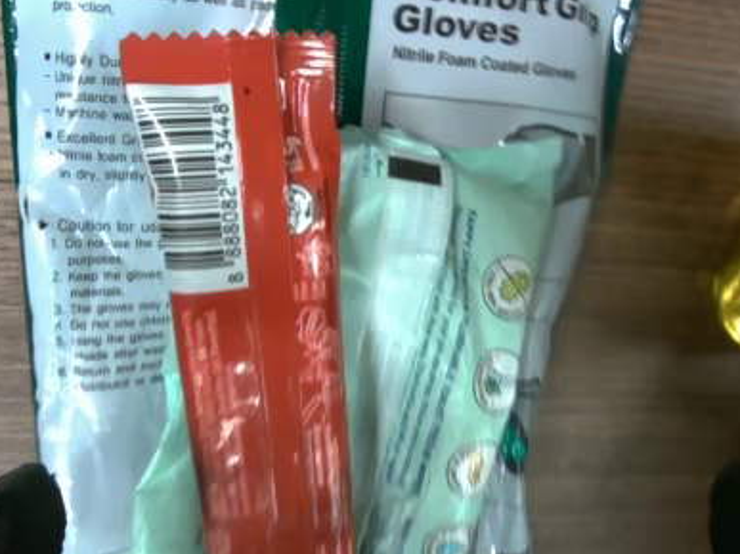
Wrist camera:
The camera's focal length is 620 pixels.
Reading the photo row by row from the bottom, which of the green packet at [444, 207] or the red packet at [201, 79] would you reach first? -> The green packet
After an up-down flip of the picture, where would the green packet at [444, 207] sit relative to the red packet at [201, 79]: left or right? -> Right
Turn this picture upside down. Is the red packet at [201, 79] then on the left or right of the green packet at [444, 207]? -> Right
